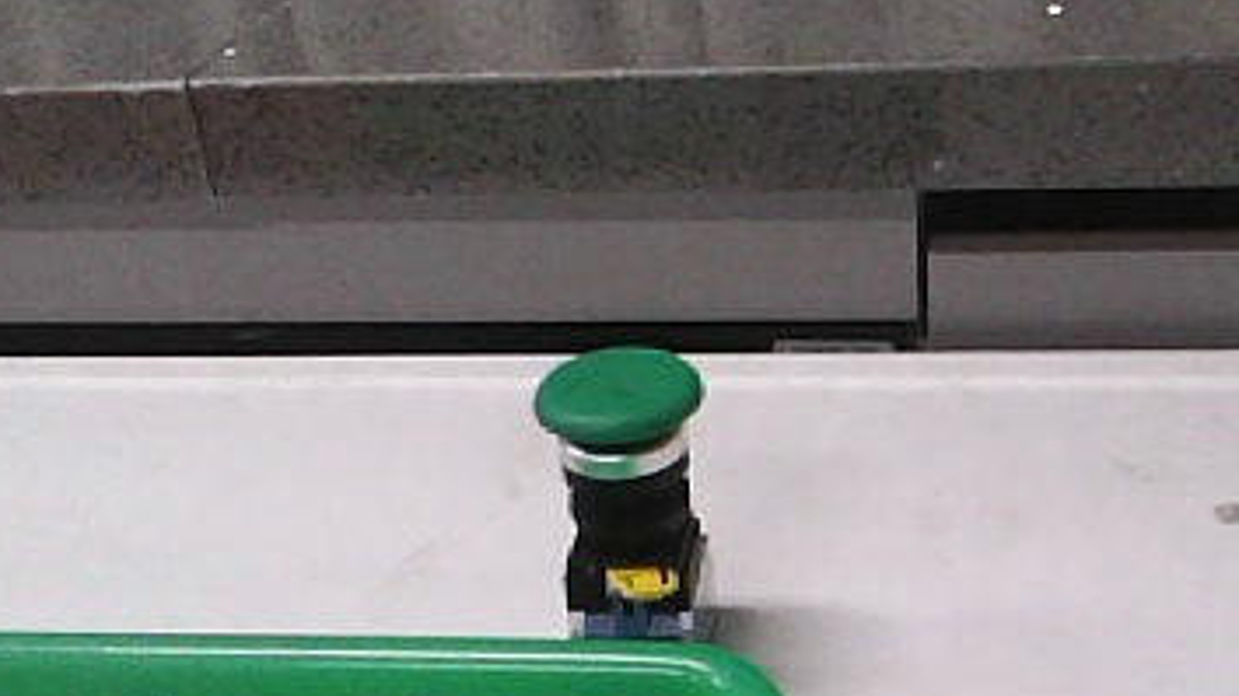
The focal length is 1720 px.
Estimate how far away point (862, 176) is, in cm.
52.0
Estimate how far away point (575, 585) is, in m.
0.398
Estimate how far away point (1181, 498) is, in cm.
47.2
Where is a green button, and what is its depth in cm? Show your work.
Pixel: (617, 396)
Endpoints: (537, 398), (698, 398)
Span in pixels = 698 - 537 = 161 px
Real span ≈ 3.6 cm
Distance = focal length × real span / span in pixels = 1720 × 3.6 / 161 = 38.5 cm
